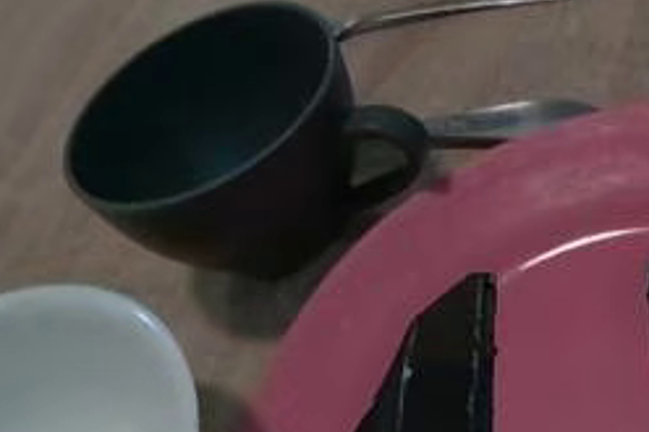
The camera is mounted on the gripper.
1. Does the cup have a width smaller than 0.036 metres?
No
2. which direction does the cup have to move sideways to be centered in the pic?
Right
